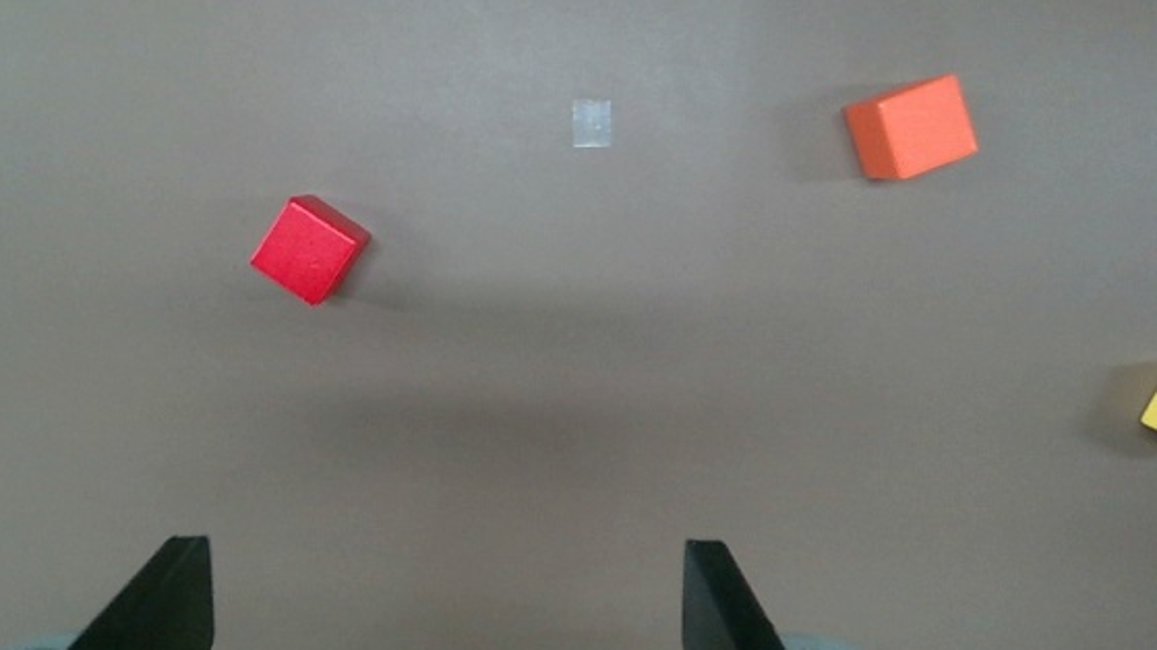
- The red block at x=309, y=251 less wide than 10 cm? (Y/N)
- Y
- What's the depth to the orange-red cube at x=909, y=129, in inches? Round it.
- about 19 in
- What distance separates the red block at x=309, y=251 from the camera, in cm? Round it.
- about 48 cm
